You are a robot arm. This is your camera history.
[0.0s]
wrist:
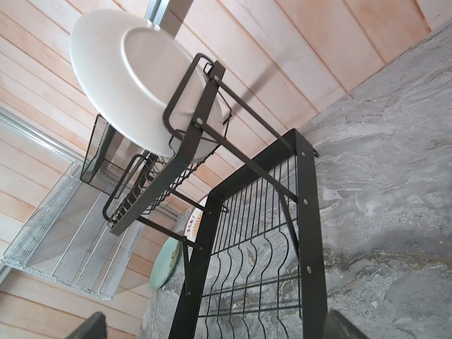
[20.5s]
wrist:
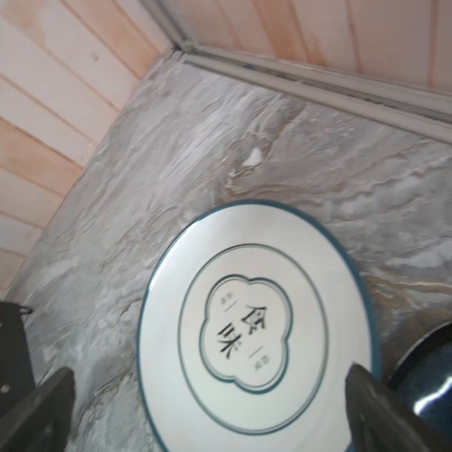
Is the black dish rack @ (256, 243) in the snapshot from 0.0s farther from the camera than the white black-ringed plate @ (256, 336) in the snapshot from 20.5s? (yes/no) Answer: yes
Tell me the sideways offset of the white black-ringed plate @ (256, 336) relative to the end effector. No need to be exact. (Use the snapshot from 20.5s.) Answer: right by 4 cm
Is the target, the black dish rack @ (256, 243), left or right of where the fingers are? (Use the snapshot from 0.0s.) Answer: right
